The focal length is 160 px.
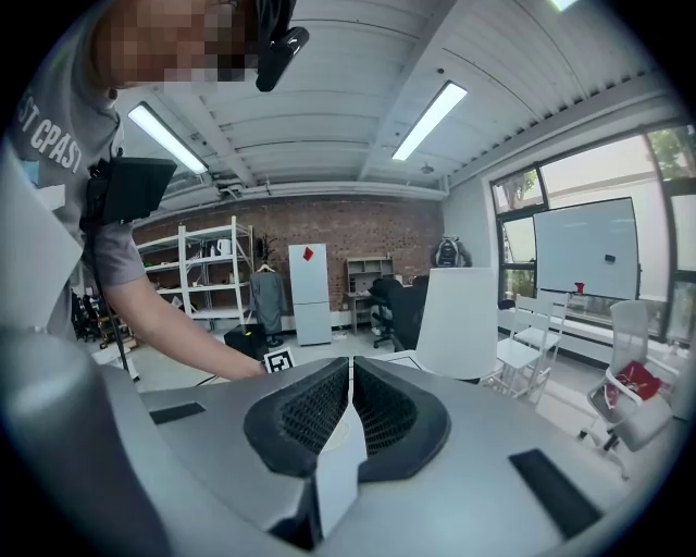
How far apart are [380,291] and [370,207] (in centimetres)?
173.4

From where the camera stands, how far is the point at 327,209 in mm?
2866

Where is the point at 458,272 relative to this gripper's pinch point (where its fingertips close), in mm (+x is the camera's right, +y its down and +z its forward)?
(179, -62, 127)

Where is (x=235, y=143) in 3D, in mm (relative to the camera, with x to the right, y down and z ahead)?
(-1488, -1766, 1528)

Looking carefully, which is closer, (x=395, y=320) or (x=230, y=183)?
(x=395, y=320)

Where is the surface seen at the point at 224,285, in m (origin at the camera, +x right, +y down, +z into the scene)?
(-1.853, 0.107, 2.105)

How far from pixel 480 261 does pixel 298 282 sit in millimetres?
3079

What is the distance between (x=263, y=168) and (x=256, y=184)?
0.458 m

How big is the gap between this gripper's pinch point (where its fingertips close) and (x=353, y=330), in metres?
2.775

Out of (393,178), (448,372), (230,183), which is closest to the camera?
(448,372)

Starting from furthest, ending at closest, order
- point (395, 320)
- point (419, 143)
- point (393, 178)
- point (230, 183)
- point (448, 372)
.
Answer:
point (393, 178) → point (230, 183) → point (419, 143) → point (395, 320) → point (448, 372)

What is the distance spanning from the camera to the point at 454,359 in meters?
0.225

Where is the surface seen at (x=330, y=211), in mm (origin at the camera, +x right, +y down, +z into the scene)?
(-356, -1219, 2875)

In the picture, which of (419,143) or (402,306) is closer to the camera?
(402,306)

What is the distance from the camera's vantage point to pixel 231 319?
2650mm

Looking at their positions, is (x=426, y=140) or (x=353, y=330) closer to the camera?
(x=426, y=140)

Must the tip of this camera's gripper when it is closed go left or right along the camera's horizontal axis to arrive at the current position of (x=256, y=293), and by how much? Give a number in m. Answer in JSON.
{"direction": "left", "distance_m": 1.363}

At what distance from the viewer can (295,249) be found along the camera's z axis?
2228 mm

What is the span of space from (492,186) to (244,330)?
14.689 ft

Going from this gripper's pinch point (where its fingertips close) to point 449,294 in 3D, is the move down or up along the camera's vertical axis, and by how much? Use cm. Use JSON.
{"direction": "up", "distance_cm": 2.7}

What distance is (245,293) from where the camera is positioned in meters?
2.643

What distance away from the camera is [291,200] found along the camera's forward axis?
2.753 m

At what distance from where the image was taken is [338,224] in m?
2.916

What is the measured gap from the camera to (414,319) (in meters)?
1.207

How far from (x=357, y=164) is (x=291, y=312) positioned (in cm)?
281.4

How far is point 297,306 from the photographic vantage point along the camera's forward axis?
2299 mm

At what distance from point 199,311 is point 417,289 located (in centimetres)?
327.8
